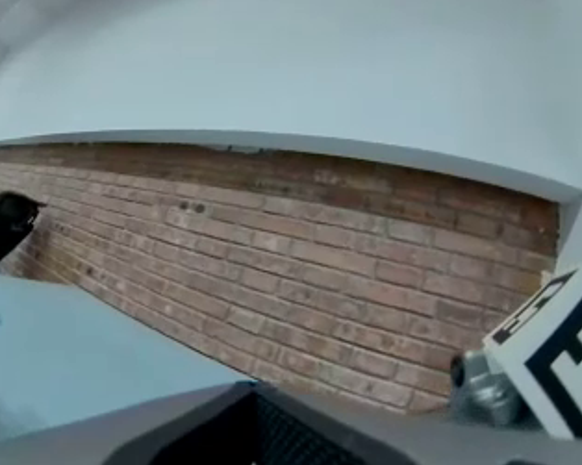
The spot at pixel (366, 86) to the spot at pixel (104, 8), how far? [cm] Straight line: 214.6 cm.
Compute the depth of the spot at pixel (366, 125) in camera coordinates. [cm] 68.7 cm or so.
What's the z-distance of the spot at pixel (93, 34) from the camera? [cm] Around 137.1 cm.
